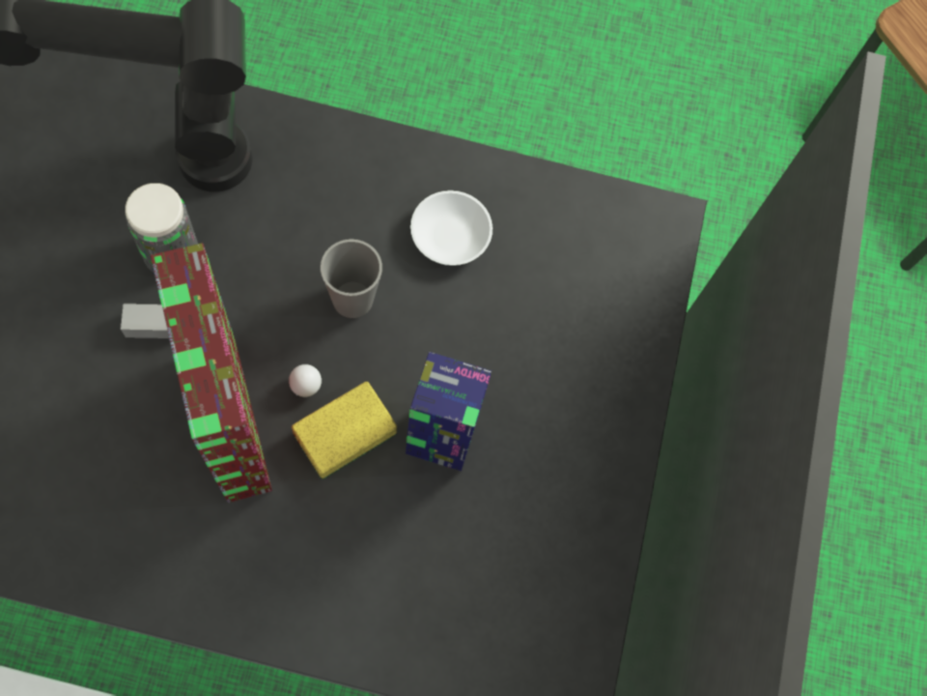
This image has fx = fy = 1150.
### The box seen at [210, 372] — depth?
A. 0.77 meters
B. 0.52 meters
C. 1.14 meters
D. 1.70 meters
C

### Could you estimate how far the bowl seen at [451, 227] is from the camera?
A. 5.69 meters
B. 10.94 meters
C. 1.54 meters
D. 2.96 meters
C

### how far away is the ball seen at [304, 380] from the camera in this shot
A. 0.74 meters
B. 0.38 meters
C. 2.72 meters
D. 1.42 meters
D

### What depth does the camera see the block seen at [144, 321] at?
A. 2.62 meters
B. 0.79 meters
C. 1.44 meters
C

